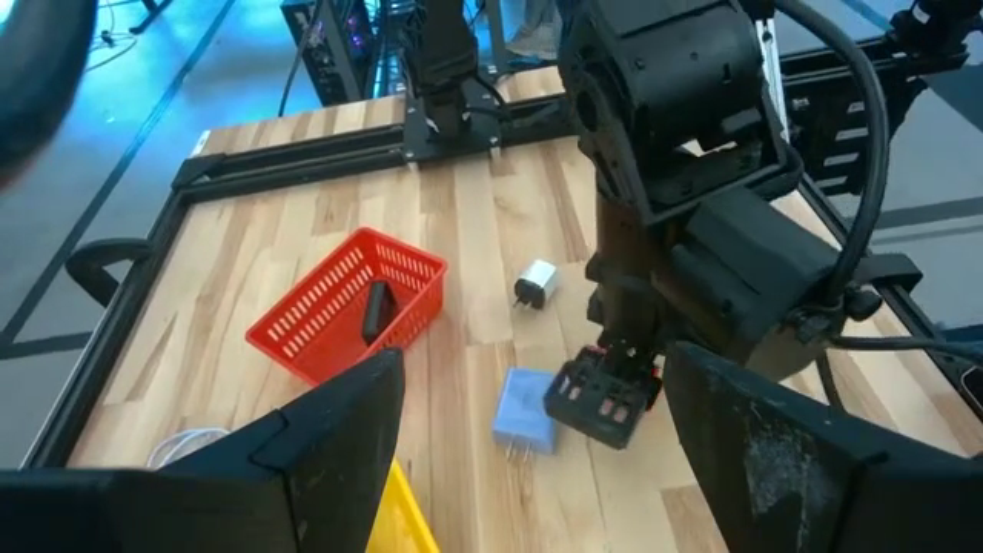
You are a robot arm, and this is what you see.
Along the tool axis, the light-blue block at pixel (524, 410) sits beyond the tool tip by 22.2 cm.
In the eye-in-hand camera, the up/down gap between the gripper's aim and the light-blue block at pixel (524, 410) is 16.4 cm down.
